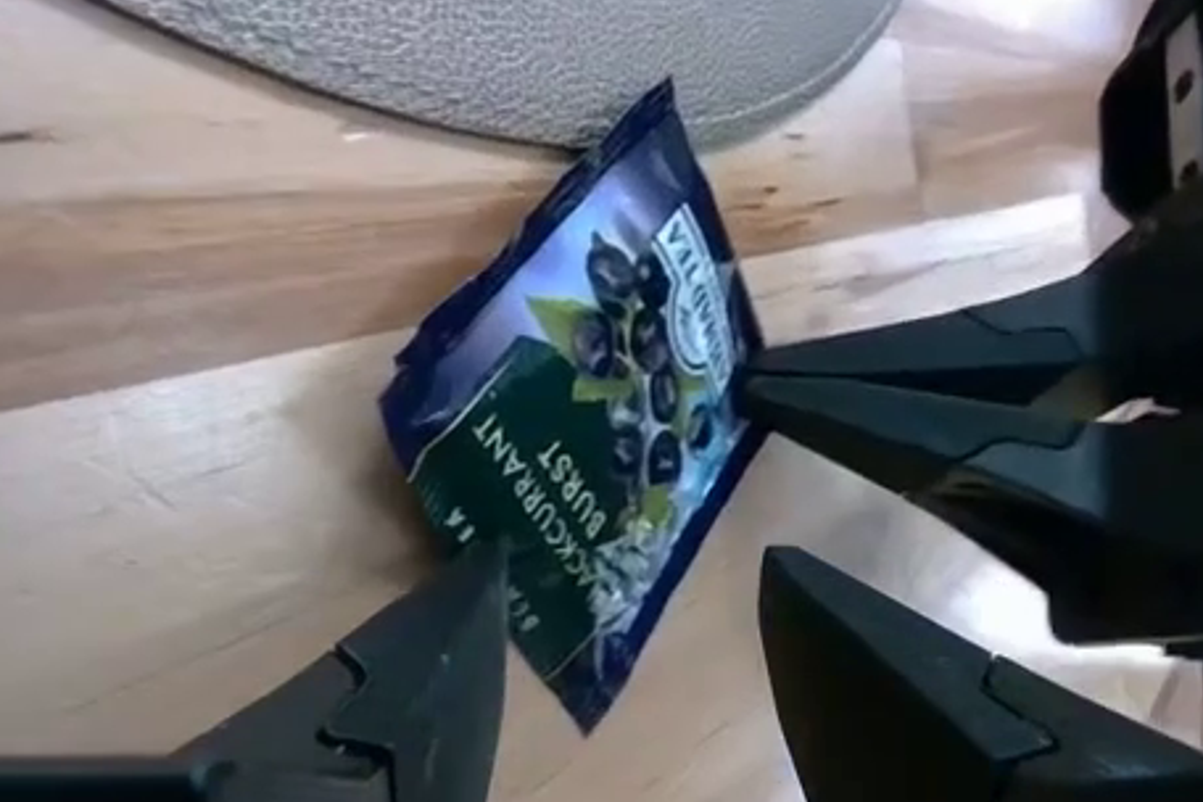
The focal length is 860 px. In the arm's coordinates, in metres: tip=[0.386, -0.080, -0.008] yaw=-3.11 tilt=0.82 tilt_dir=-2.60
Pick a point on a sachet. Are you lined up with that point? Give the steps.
Sachet: pixel (581, 460)
Where the gripper would land if lowered straight down: (561, 575)
Error right in the picture: about 0.003 m
Error up in the picture: about 0.016 m
Picture right, in the arm's axes = (cos(yaw), sin(yaw)) = (cos(-3.11), sin(-3.11)) = (-1.000, -0.032)
Picture up, in the arm's axes = (-sin(yaw), cos(yaw)) = (0.032, -1.000)
Move = error right * picture right + error up * picture up = 0.003 * (-1.000, -0.032) + 0.016 * (0.032, -1.000) = (-0.002, -0.016) m
New position = tip + move = (0.386, -0.080) + (-0.002, -0.016) = (0.384, -0.096) m
Distance to move = sqrt((-0.002)^2 + (-0.016)^2) = 0.016 m
Lined up (within 0.02 m)? 0.016 < 0.02, so yes
